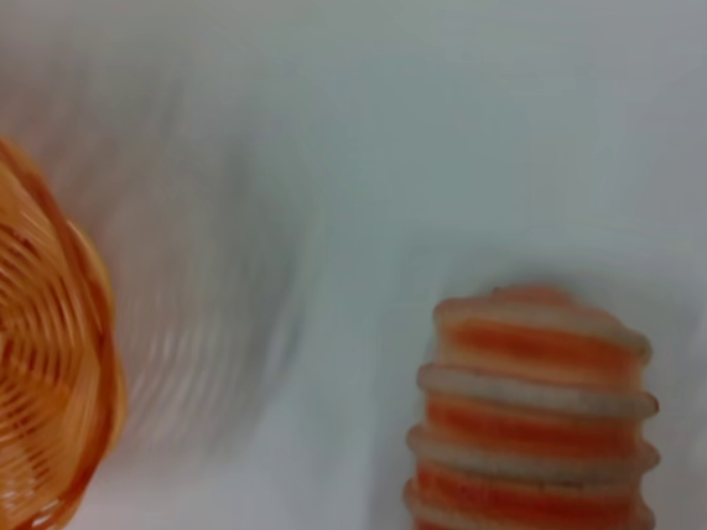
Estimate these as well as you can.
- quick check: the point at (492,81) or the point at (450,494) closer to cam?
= point at (450,494)
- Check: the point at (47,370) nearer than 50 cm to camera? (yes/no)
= yes
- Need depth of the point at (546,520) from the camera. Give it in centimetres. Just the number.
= 17.4
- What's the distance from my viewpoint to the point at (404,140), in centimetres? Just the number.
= 21.8
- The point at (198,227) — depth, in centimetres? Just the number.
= 22.6
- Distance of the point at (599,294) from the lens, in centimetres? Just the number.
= 20.9
